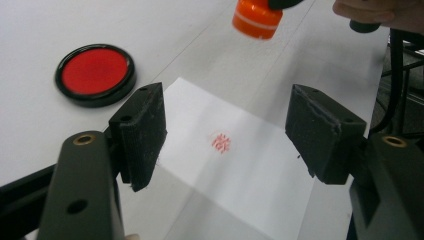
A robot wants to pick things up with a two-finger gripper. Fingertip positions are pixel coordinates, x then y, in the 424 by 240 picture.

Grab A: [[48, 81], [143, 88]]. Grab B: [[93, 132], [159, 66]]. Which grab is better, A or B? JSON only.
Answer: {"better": "A", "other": "slips"}

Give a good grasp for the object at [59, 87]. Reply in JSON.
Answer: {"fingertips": [[48, 97], [144, 61]]}

